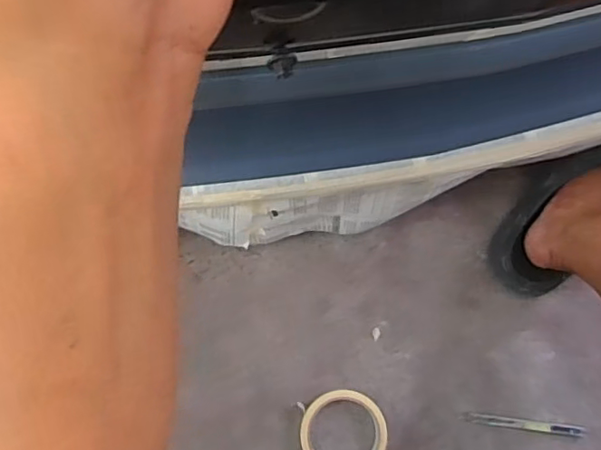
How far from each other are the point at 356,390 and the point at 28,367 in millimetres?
552

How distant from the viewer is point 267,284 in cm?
67.3

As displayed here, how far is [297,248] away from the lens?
683 mm

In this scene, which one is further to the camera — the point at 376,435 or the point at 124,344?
the point at 376,435

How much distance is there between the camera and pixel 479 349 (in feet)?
2.149

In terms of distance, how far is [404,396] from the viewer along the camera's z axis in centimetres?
64.3

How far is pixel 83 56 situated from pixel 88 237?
0.038 m

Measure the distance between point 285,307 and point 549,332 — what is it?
0.313m

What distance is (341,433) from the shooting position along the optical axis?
2.075 feet

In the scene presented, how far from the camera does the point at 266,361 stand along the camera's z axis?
650 mm

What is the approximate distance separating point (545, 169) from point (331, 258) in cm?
26.5

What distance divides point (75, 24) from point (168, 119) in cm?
3.5

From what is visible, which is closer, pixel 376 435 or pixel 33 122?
pixel 33 122

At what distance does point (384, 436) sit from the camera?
616 mm

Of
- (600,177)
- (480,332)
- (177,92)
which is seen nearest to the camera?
(177,92)

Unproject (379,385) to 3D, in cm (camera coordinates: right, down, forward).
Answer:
(9.1, 18.7, 64.3)

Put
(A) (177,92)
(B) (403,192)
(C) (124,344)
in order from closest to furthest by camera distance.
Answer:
(A) (177,92) → (C) (124,344) → (B) (403,192)

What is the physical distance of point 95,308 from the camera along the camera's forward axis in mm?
125

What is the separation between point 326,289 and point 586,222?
0.288 m

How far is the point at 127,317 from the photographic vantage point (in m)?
0.136

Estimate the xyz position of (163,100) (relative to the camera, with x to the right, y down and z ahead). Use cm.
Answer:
(-2.6, -2.3, 11.1)

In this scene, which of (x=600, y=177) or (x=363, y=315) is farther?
(x=363, y=315)

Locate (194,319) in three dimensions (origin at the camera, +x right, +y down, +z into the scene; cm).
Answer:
(-12.4, 11.1, 65.6)
